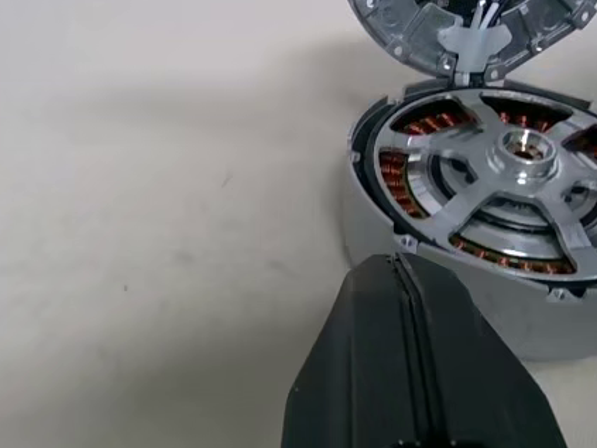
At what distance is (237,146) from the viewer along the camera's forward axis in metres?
0.193

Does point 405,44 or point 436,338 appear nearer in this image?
point 436,338

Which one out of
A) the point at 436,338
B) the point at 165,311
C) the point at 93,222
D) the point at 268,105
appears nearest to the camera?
the point at 436,338

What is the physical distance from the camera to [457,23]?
0.164 meters

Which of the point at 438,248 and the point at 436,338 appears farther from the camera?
the point at 438,248

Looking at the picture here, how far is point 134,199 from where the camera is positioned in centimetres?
17.3

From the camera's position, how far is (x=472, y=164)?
139 mm

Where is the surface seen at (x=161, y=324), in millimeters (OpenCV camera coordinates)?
(-33, 24, 138)

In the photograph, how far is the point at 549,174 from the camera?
0.136m

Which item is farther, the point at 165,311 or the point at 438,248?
the point at 165,311

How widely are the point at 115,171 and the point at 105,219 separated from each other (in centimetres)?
2.3

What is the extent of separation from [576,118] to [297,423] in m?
0.131

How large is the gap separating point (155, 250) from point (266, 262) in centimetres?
3.1

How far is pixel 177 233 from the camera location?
6.37 inches

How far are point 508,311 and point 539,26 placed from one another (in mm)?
96

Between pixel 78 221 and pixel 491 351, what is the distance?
0.440ft

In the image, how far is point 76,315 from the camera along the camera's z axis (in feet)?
0.459

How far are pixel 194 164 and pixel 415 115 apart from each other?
75 millimetres

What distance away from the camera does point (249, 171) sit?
0.602 feet

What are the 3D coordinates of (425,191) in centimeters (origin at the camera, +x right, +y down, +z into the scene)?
(3.2, -0.8, 13.8)

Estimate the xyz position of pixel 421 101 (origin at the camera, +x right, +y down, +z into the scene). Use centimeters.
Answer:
(3.6, -3.7, 16.1)

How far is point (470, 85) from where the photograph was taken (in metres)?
0.169

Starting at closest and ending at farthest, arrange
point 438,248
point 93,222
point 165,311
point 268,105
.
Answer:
point 438,248, point 165,311, point 93,222, point 268,105
